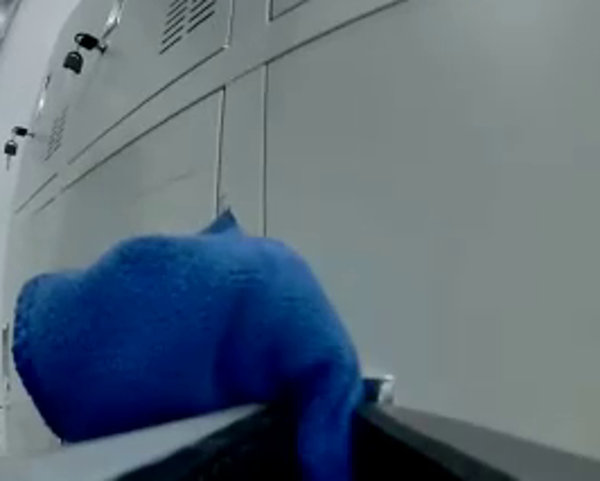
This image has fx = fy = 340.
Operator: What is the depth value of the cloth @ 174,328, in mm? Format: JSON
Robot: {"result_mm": 92}
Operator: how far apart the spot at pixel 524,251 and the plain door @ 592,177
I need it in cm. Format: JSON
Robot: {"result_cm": 3.2}
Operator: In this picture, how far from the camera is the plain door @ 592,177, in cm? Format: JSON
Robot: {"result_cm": 8.3}
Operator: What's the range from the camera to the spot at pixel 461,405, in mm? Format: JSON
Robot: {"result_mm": 98}
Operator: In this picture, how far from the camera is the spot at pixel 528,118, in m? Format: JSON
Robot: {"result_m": 0.096}
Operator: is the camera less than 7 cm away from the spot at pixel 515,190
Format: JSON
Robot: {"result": false}
